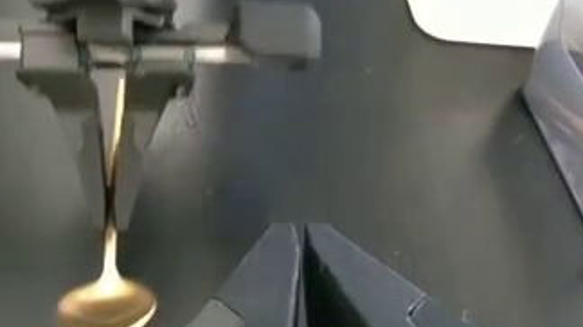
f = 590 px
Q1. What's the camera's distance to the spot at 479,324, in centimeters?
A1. 31 cm

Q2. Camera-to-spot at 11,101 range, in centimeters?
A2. 36 cm

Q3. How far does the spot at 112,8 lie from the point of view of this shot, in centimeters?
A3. 23 cm

